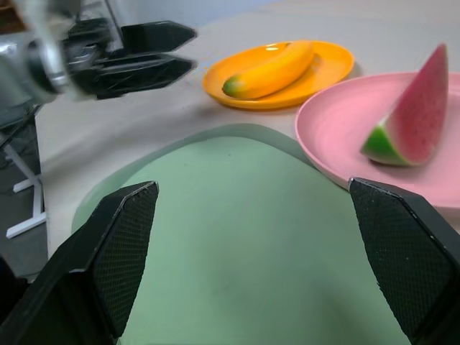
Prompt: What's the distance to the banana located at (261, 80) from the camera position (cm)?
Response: 32.9

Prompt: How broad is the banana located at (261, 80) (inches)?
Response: 1.5

